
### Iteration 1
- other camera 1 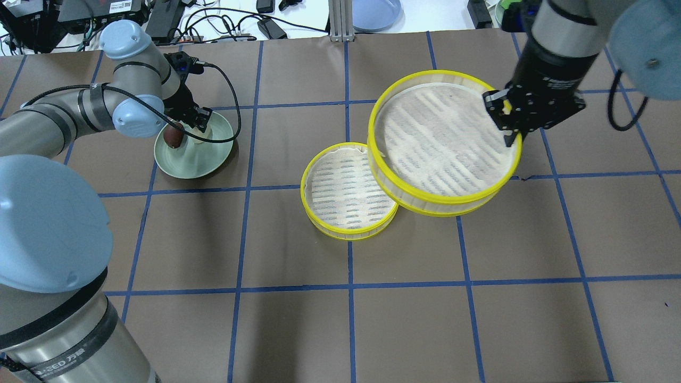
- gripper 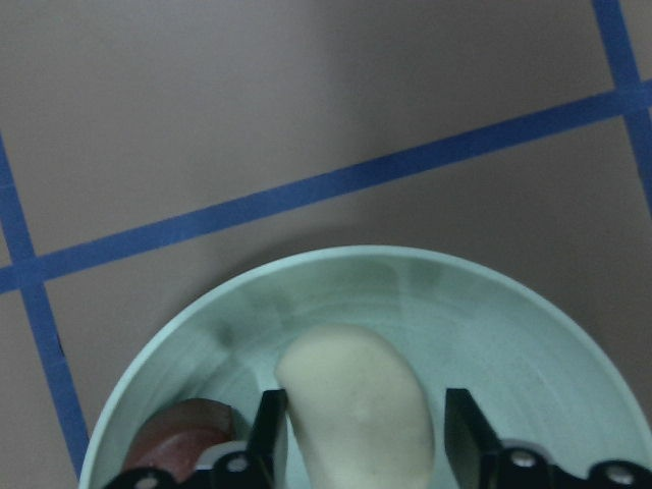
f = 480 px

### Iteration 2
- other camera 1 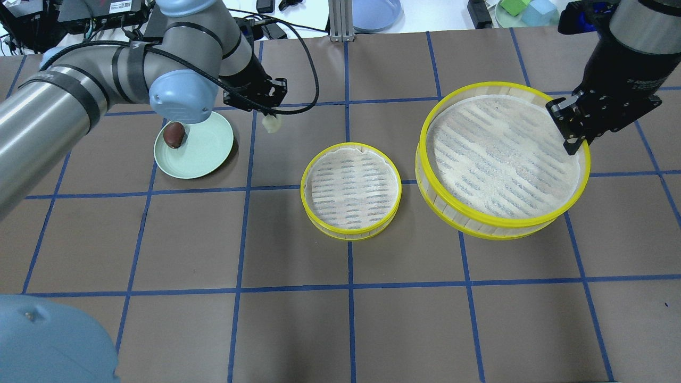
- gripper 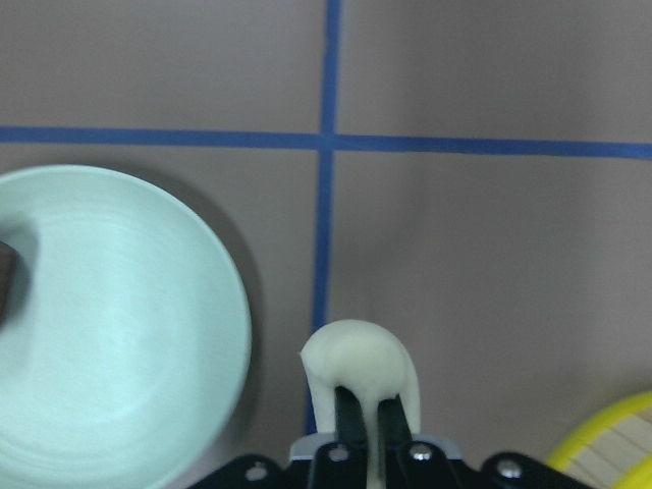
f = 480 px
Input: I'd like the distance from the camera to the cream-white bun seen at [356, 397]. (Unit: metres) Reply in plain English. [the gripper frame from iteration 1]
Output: The cream-white bun seen at [356, 397] is at a depth of 0.158 meters.
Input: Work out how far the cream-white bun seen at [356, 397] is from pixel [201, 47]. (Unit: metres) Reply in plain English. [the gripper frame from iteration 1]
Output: The distance from the cream-white bun seen at [356, 397] to pixel [201, 47] is 0.139 meters.
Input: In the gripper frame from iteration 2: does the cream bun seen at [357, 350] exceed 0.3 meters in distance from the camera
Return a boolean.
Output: false
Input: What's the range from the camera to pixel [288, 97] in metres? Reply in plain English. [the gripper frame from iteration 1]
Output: Pixel [288, 97] sits 0.181 meters from the camera.
